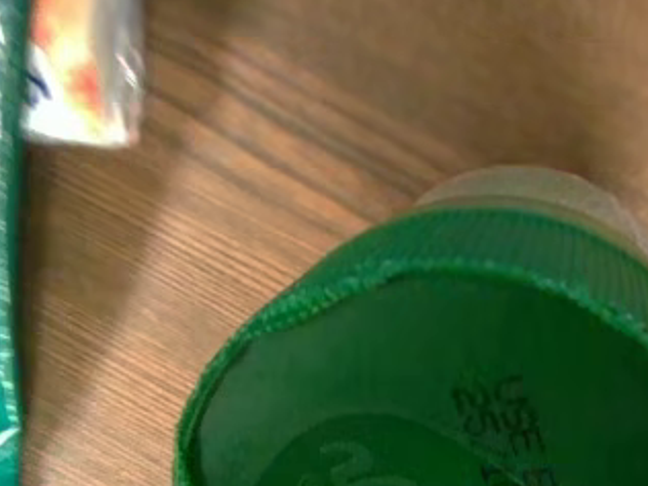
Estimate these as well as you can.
Check if the spot at <302, 152> is closer to camera than the spot at <400, 482>. -> no
Estimate how far from the lens the spot at <140, 122> is. Report lengths in cm. Digits only. -> 20.5
Which is farther from the spot the photo was taken from, the spot at <616, 185> or the spot at <458, 247>? -> spot at <616, 185>
Need to know the nearer one: the spot at <644, 318> or the spot at <427, 142>. -> spot at <644, 318>
Estimate the true distance between the spot at <400, 482> and the spot at <302, 152>. Report lengths in cm. Digits only. -> 13.3
